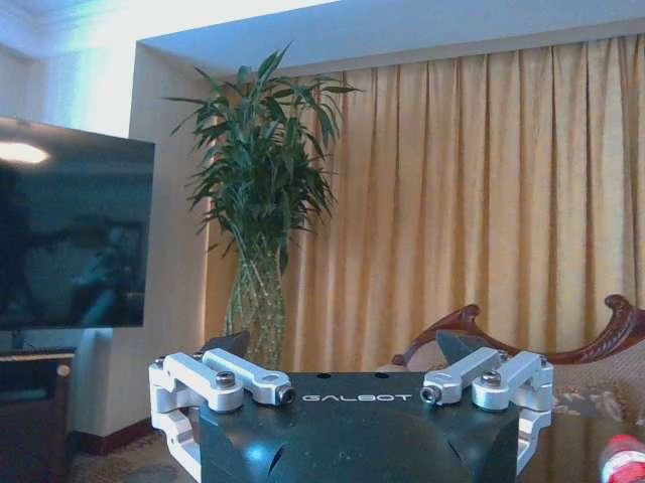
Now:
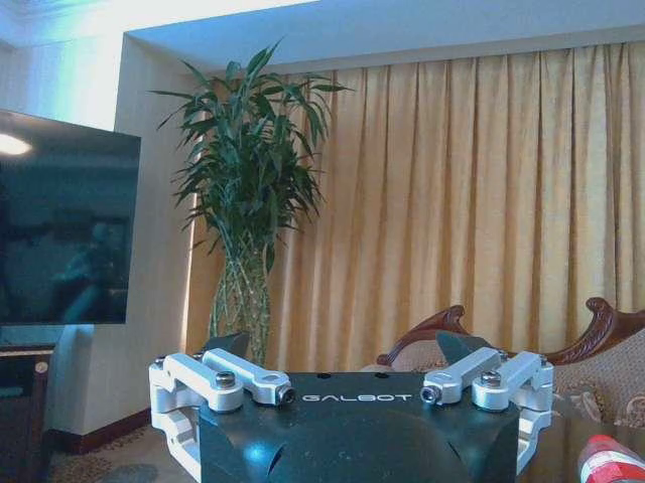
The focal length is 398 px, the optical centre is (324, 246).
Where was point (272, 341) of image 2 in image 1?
[287, 343]
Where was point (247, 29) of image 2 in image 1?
[257, 34]
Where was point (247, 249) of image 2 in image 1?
[261, 251]
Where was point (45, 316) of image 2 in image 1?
[66, 320]
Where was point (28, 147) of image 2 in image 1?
[46, 155]
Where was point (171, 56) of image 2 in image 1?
[183, 63]
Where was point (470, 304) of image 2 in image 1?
[485, 303]
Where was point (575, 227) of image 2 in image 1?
[592, 224]
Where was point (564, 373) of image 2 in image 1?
[583, 372]
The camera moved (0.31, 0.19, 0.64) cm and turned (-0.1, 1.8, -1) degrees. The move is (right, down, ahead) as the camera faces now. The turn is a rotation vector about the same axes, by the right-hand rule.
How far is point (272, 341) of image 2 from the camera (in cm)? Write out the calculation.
In image 1: (287, 343)
Lens distortion: small
With the camera's turn undone = (287, 343) rotated by (0.1, -1.8, 1) degrees = (273, 342)
Shift in x = 273 - 272 = 1 px, too small to triangulate
Depth ≈ 255.2 cm
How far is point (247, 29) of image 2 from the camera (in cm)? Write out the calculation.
In image 1: (257, 34)
Lens distortion: small
With the camera's turn undone = (257, 34) rotated by (0.1, -1.8, 1) degrees = (248, 31)
Shift in y = 31 - 29 = 2 px, too small to triangulate
Depth ≈ 209.0 cm
